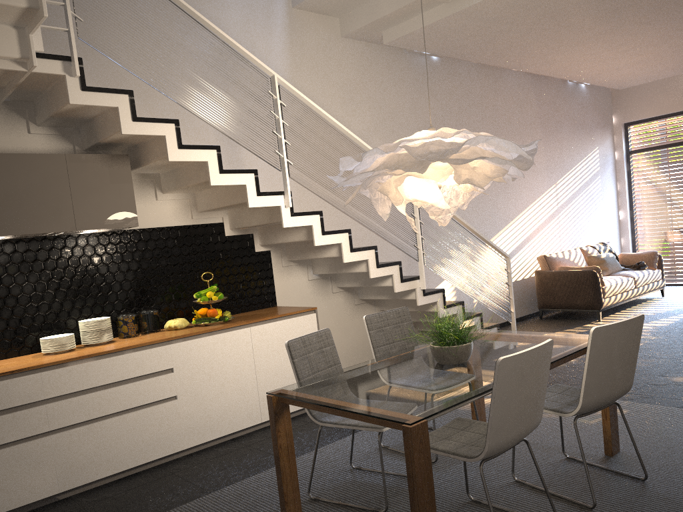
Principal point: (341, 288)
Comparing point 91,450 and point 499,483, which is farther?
point 91,450

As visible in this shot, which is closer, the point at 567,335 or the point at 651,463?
the point at 651,463

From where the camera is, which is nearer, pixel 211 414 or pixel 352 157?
pixel 352 157

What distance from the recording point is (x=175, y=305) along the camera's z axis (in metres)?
4.92

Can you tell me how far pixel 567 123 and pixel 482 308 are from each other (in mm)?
3717

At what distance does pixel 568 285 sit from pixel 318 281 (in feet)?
12.6

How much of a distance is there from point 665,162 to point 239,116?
8.61 metres

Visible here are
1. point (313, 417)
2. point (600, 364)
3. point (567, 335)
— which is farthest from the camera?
point (567, 335)

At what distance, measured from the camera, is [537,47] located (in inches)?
273

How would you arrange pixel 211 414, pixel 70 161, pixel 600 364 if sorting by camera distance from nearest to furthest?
pixel 600 364 → pixel 70 161 → pixel 211 414

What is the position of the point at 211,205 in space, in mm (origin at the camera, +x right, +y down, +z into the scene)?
(-1075, -683, 4871)

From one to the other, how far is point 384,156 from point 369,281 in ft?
8.59

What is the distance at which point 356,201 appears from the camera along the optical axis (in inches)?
198

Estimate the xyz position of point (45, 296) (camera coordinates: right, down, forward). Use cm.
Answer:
(-213, 6, 425)

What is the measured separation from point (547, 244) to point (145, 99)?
6.35m

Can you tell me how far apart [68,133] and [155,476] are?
8.41 ft

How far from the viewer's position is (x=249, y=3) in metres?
5.44

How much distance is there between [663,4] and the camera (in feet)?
19.4

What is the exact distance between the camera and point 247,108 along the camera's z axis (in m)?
4.30

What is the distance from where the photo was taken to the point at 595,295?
7.71 meters

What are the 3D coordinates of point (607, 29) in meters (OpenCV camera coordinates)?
(2.94, -2.86, 6.53)

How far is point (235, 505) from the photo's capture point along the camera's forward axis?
339cm

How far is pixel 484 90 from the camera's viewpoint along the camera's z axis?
7890 millimetres
